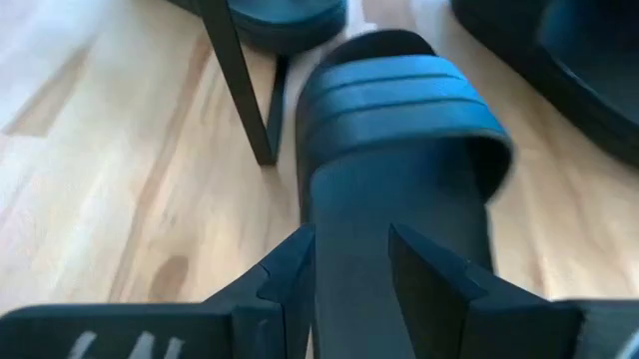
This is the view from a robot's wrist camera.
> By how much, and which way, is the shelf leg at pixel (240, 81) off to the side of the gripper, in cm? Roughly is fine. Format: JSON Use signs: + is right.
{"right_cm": -5}
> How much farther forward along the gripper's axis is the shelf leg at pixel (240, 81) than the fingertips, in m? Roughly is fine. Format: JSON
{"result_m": 0.05}
